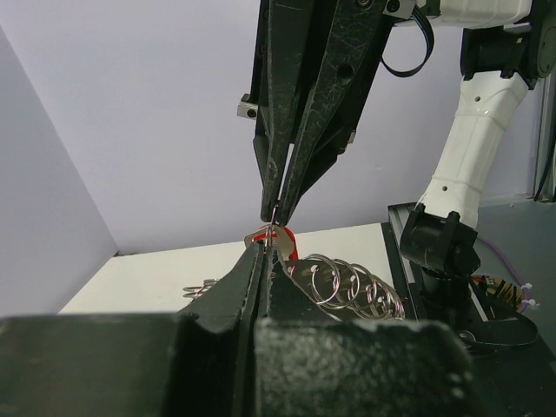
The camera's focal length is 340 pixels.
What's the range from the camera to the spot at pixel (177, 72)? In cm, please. It's about 70.4 centimeters away.
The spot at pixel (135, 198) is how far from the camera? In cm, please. The depth is 87.1 centimeters.
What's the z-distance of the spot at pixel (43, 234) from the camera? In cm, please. Close to 73.9 centimeters.
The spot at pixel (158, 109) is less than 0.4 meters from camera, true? no
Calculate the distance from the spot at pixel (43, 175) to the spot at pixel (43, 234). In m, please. Approximately 0.132 meters.
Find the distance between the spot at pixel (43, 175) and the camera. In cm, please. Approximately 75.5 centimeters.
